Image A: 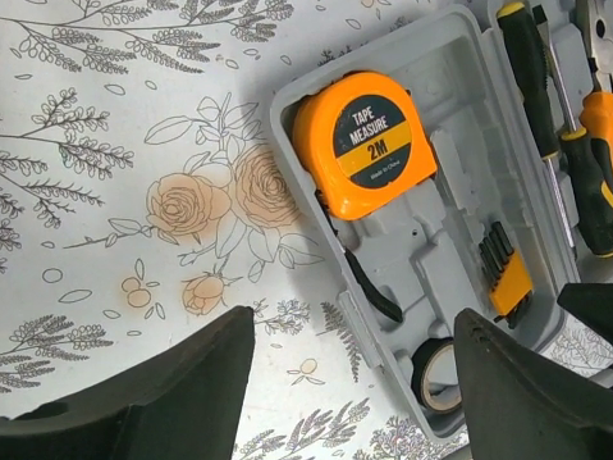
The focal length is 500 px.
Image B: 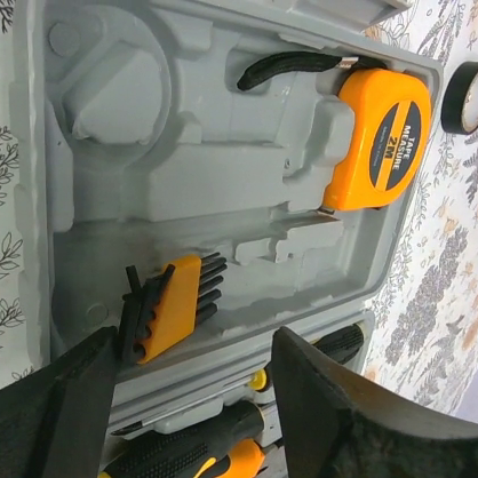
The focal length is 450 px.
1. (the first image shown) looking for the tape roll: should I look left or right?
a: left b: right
b
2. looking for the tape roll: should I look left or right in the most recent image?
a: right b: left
a
